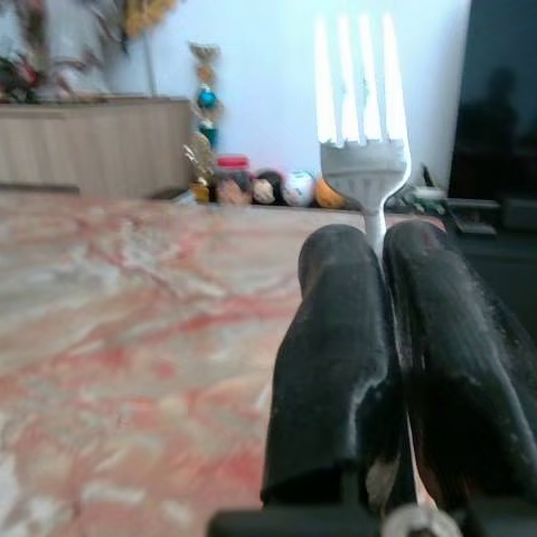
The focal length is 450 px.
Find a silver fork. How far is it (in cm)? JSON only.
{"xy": [359, 92], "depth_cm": 12.7}
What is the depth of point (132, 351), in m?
0.39
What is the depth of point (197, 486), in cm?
26.5
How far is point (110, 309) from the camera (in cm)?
46.5
